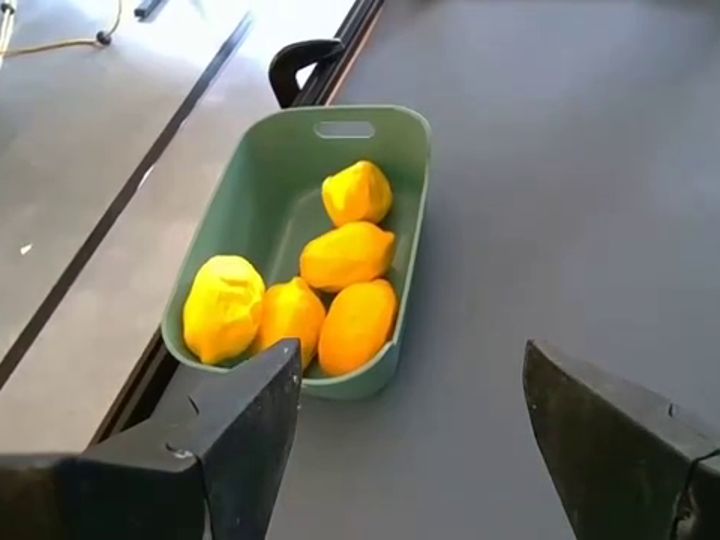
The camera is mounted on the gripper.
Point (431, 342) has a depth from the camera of 1.1 ft.
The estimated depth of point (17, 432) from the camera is 4.6 ft.
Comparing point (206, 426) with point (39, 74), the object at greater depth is point (39, 74).
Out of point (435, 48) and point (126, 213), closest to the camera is point (435, 48).
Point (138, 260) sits 5.3 ft from the camera.
